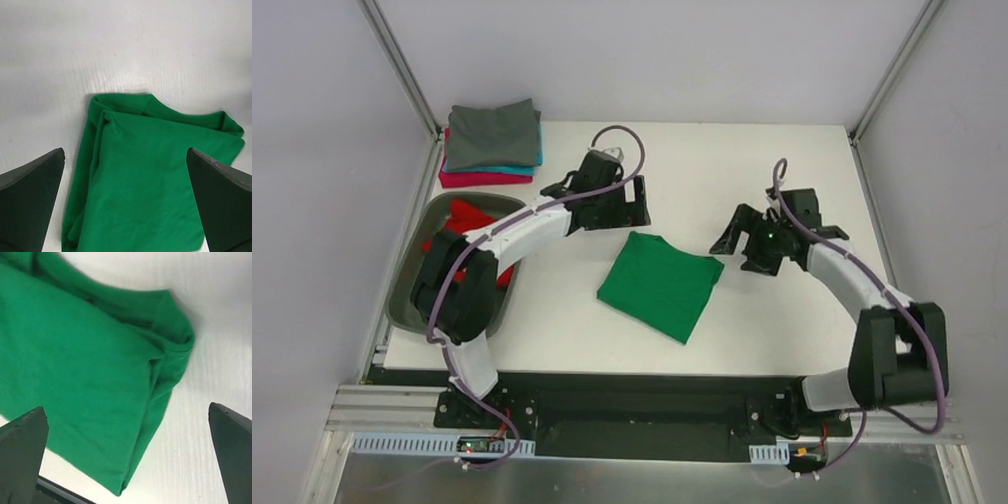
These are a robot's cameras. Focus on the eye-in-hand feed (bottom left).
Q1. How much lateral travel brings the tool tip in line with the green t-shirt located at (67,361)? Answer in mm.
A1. Left by 59 mm

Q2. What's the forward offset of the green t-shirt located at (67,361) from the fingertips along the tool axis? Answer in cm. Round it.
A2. 11 cm

